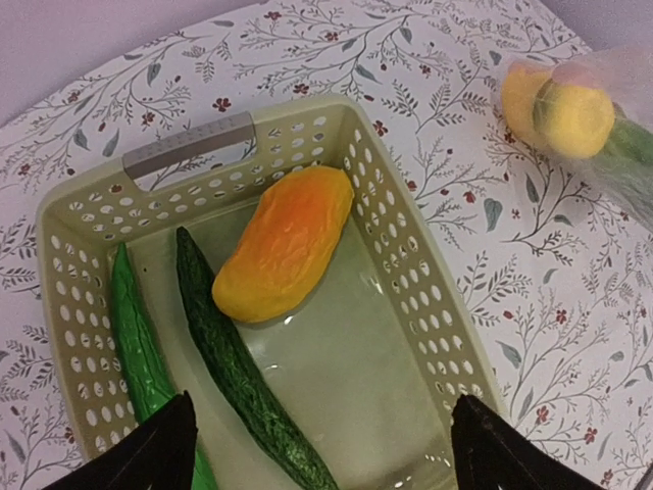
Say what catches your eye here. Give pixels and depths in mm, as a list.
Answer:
- grey handle (189, 146): 181 mm
- pale green lattice basket (408, 265): 199 mm

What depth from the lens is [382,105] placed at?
0.305 metres

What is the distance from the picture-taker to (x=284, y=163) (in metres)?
0.236

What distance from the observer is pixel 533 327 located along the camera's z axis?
25.0cm

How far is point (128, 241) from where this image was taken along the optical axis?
23.3cm

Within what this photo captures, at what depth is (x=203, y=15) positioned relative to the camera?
335 millimetres

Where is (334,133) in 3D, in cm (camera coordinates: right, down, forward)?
(0.7, -7.0, 22.1)

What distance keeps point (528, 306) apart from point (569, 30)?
0.528 metres

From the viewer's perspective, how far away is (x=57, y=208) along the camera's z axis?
16.6cm

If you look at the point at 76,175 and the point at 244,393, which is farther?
the point at 76,175

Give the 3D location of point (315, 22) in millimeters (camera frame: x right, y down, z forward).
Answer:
(-8, -244, 339)

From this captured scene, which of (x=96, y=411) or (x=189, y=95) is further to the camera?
(x=189, y=95)

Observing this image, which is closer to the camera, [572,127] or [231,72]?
[572,127]

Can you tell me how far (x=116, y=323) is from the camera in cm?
19.7

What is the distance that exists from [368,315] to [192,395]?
5.29 inches

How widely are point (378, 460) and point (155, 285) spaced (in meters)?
0.200

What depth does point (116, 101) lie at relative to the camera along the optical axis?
28.3 cm

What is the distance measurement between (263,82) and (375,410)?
0.293 metres
